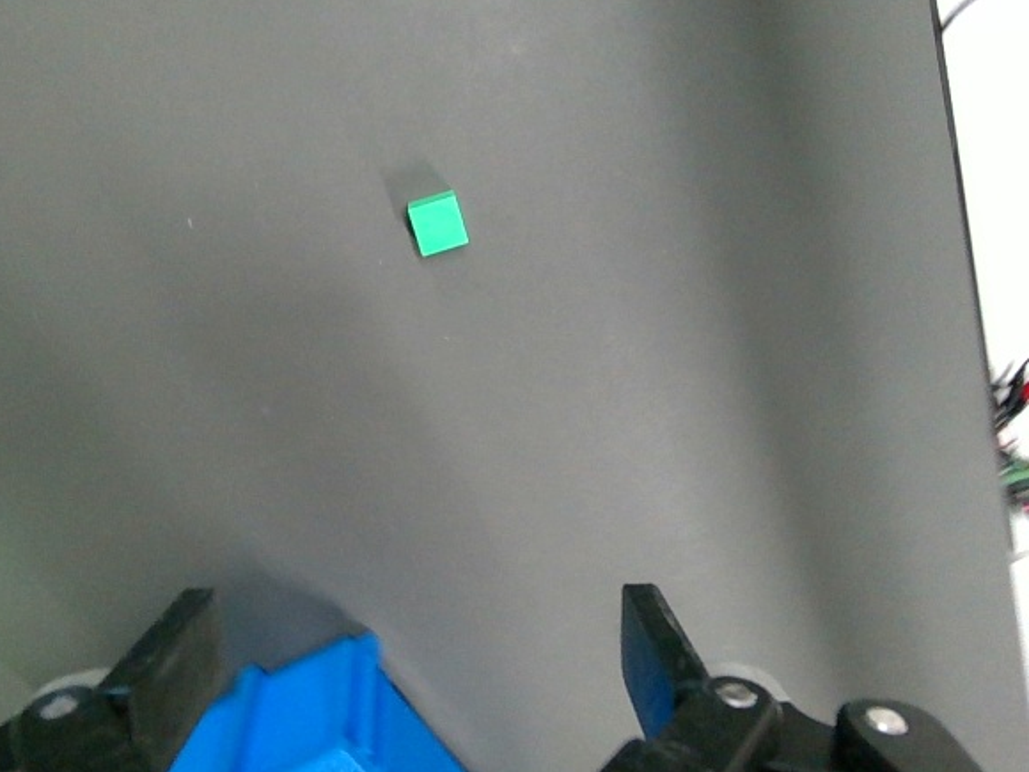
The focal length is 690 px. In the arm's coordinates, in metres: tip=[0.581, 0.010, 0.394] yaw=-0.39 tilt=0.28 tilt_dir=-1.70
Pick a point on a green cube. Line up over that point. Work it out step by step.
Green cube: pixel (439, 224)
Spot straight below the gripper: (412, 274)
Error right in the picture ≈ 0.021 m
Error up in the picture ≈ 0.042 m
Picture right, in the arm's axes = (cos(yaw), sin(yaw)) = (cos(-0.39), sin(-0.39)) = (0.925, -0.380)
Picture up, in the arm's axes = (-sin(yaw), cos(yaw)) = (0.380, 0.925)
Move = error right × picture right + error up × picture up = 0.021 × (0.925, -0.380) + 0.042 × (0.380, 0.925) = (0.035, 0.031) m
Goal = tip + move = (0.581, 0.010) + (0.035, 0.031) = (0.616, 0.041) m
Length of the move = √(0.035² + 0.031²) = 0.047 m
Lined up to begin with (within 0.02 m)? 0.047 ≥ 0.02, so no
